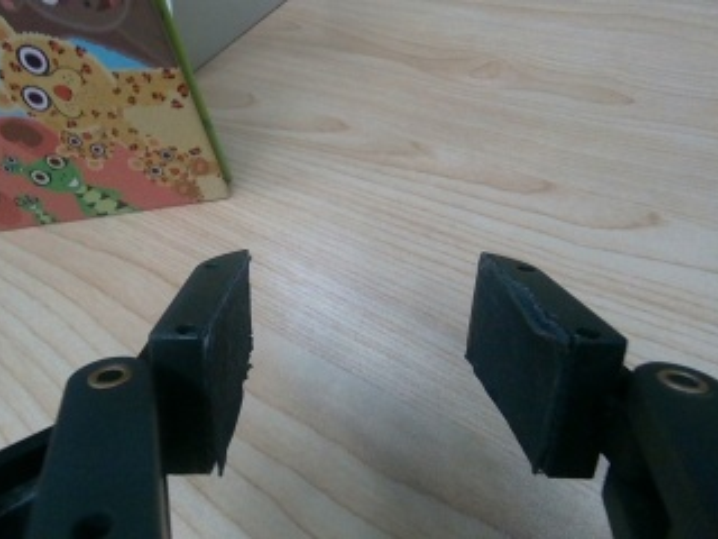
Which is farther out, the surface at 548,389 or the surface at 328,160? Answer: the surface at 328,160
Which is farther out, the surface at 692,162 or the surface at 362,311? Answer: the surface at 692,162
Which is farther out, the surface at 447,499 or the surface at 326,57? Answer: the surface at 326,57
